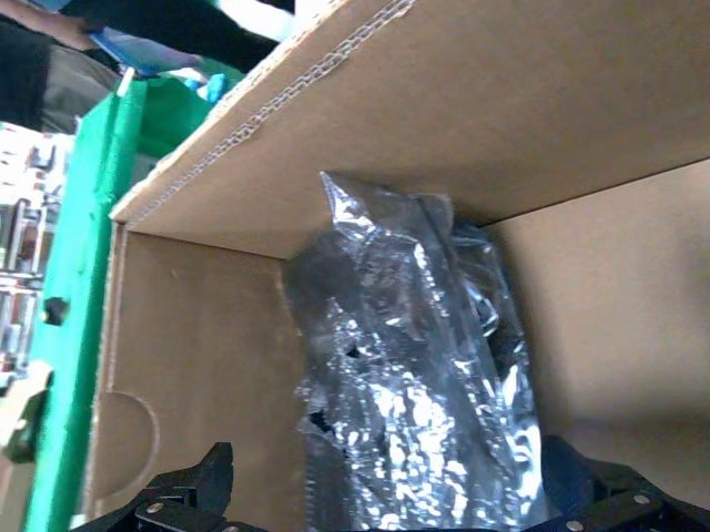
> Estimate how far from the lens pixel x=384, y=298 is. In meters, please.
0.191 meters.
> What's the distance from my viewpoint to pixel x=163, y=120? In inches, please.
40.2 inches.
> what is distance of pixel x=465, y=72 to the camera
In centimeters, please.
11.9 centimeters.
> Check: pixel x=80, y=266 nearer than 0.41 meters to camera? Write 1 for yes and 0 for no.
0
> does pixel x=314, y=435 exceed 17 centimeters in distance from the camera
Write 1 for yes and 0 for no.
1
